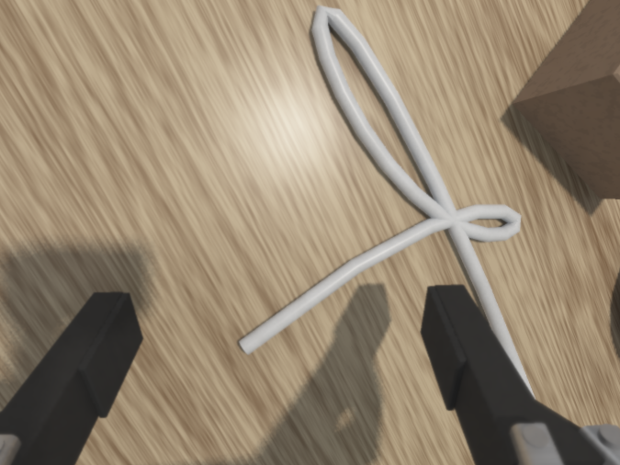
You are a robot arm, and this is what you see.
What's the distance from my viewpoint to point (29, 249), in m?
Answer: 0.137 m.
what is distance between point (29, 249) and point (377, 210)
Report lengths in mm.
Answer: Best guess: 125 mm.
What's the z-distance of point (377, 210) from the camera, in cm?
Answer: 16.4 cm.
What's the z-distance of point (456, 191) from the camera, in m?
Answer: 0.171 m, roughly.
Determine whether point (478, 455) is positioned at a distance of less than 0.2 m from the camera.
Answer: yes
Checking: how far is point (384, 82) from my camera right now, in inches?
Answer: It's roughly 6.0 in from the lens.
